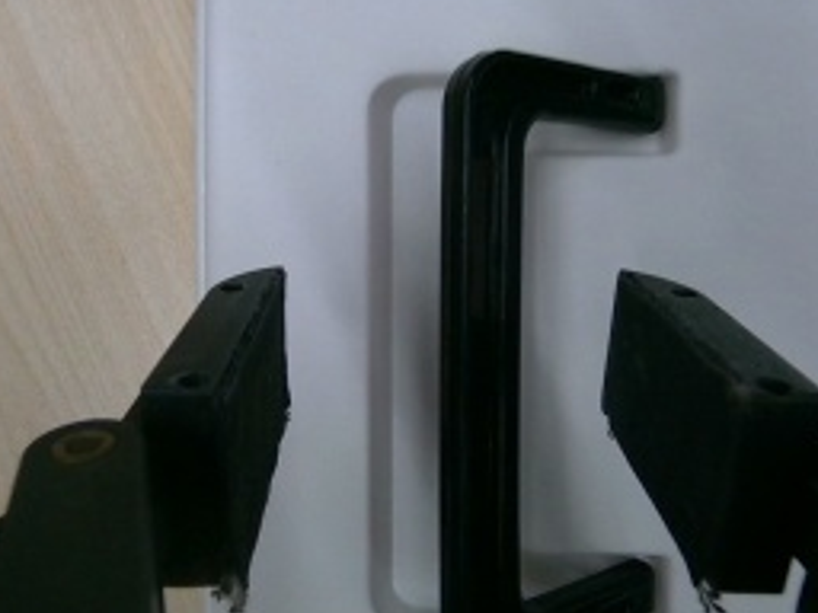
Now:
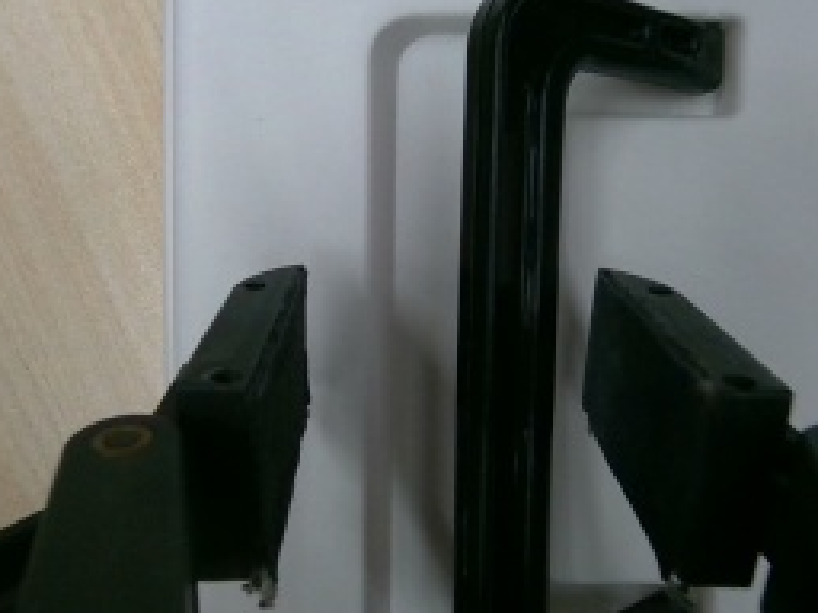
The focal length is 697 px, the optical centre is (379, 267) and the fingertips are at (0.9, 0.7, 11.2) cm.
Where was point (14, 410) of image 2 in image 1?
[66, 413]
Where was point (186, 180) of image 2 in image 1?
[216, 212]
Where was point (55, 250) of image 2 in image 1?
[101, 274]
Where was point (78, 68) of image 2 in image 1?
[121, 119]
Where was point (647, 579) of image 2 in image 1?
[616, 551]
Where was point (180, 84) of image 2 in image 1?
[210, 133]
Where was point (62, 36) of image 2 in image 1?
[108, 92]
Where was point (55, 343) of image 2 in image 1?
[101, 354]
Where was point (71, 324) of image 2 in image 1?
[115, 337]
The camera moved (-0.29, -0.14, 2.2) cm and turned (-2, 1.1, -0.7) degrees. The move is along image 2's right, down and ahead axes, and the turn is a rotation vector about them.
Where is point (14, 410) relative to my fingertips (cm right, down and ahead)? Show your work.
Match in image 1: (66, 413)
Lens distortion: small
Corrected for the turn = (66, 413) rotated by (2, -1.1, 0.7) degrees = (50, 385)
Disparity in x = 50 - 14 = 36 px
Pixels from centre = 50 - 379 = -329 px
Depth = (focal length * move right - pixels from centre * move ahead) / disparity = (697 * (-0.29) - (-329) * 2.2) / 36 = (-202.13 - (-723.8)) / 36 = 521.67 / 36 = 14.5 cm
Right of the camera = (x - centre x) * depth / focal length = (14 - 379) * 14.5 / 697 = -7.6 cm
Down from the camera = (y - centre y) * depth / focal length = (410 - 267) * 14.5 / 697 = 3.0 cm
From the fingertips = (right, down, depth) - fingertips = (-7.6, 3.0, 14.5) - (0.9, 0.7, 11.2) = (-8.5, 2.3, 3.3) cm
Between the fingers? no
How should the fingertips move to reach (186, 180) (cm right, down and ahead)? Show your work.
Match in image 1: (216, 212)
Lens distortion: small
Corrected for the turn = (216, 212) rotated by (2, -1.1, 0.7) degrees = (202, 185)
Disparity in x = 202 - 186 = 16 px
Pixels from centre = 202 - 379 = -177 px
Depth = (focal length * move right - pixels from centre * move ahead) / disparity = (697 * (-0.29) - (-177) * 2.2) / 16 = (-202.13 - (-389.4)) / 16 = 187.27 / 16 = 11.7 cm
Right of the camera = (x - centre x) * depth / focal length = (186 - 379) * 11.7 / 697 = -3.2 cm
Down from the camera = (y - centre y) * depth / focal length = (180 - 267) * 11.7 / 697 = -1.5 cm
From the fingertips = (right, down, depth) - fingertips = (-3.2, -1.5, 11.7) - (0.9, 0.7, 11.2) = (-4.1, -2.2, 0.5) cm
Between the fingers? no
